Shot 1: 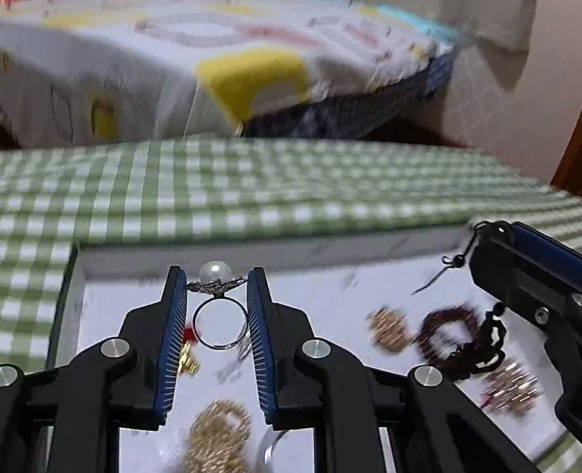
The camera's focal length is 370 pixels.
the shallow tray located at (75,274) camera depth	208 millimetres
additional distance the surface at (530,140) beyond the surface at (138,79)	949 millimetres
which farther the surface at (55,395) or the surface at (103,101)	the surface at (103,101)
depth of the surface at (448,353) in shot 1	244 millimetres
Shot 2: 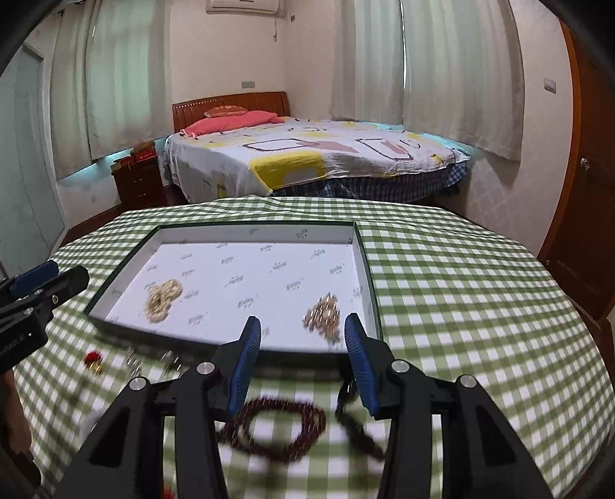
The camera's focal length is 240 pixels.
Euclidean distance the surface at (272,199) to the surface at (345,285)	325 millimetres
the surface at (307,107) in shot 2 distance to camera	2328 millimetres
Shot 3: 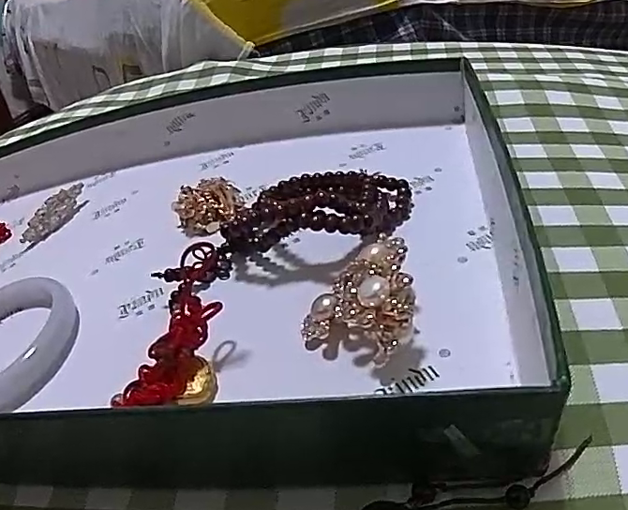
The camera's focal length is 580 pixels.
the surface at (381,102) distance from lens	285 millimetres
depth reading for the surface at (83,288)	228 millimetres
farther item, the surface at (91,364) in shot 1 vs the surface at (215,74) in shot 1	the surface at (215,74) in shot 1
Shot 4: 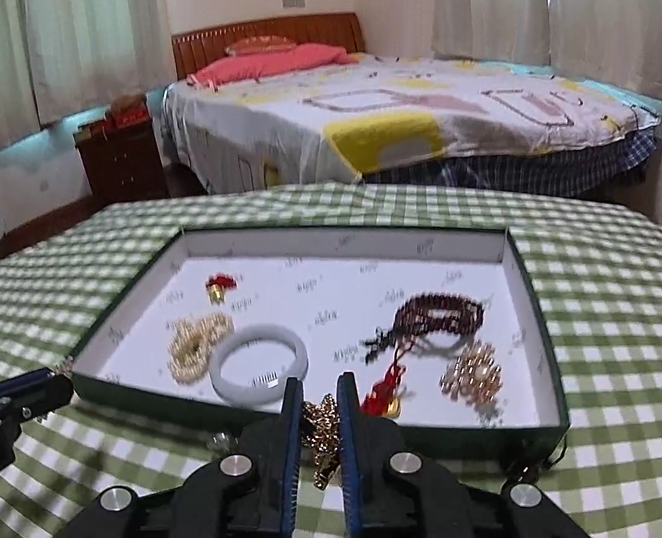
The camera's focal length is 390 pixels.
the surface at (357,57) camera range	2297 millimetres
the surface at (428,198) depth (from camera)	526 millimetres
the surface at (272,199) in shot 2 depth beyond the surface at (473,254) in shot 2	198 millimetres
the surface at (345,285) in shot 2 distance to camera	276 millimetres
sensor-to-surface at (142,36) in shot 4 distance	1857 millimetres
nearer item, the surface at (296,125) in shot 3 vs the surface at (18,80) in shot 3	the surface at (296,125) in shot 3
